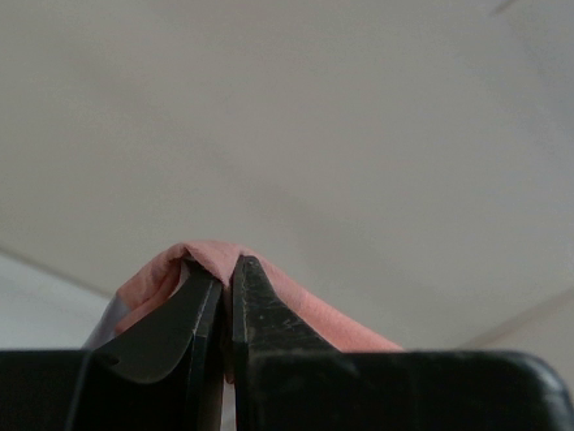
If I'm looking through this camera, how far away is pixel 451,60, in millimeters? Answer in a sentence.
The camera's distance to pixel 451,60 comes out to 485 millimetres.

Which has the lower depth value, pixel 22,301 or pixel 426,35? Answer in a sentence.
In this photo, of pixel 22,301 and pixel 426,35, the one closer to the camera is pixel 426,35.

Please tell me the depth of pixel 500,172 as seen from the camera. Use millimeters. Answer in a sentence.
Pixel 500,172 has a depth from the camera of 605 millimetres.

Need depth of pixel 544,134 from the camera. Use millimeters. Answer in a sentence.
As far as I can tell, pixel 544,134 is 575 millimetres from the camera.

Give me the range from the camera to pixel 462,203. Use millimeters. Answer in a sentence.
Along the camera's viewing axis, pixel 462,203 is 634 millimetres out.

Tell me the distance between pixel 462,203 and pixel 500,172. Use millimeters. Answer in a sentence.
The real-world distance between pixel 462,203 and pixel 500,172 is approximately 57 millimetres.

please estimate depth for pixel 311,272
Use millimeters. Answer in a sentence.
Pixel 311,272 sits 689 millimetres from the camera.

